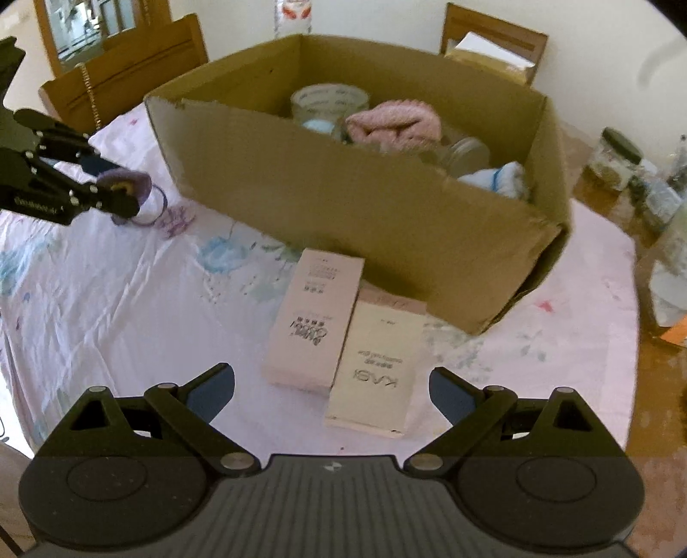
camera range to the spot at pixel (571,116)	812 mm
straight-line distance the spot at pixel (571,116) to the spot at pixel (325,375)	1324 mm
the spot at pixel (435,187) camera distance	125 mm
the spot at pixel (65,204) z-depth	141 mm
distance camera to the spot at pixel (439,336)	193 mm
the spot at pixel (120,296) depth from viewpoint	209 mm
camera-to-spot at pixel (325,375) distance	153 mm
depth of the spot at pixel (446,240)	144 mm
